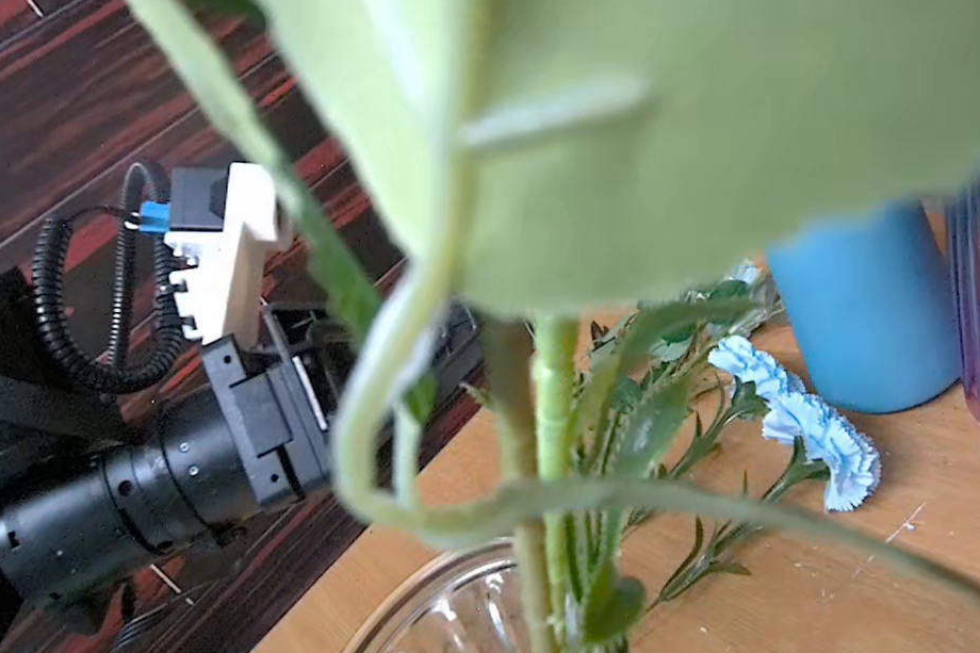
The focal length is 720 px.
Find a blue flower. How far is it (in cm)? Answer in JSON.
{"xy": [801, 414], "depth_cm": 41.3}
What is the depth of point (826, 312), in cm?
43.3
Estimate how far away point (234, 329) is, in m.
0.306
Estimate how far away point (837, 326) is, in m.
0.433
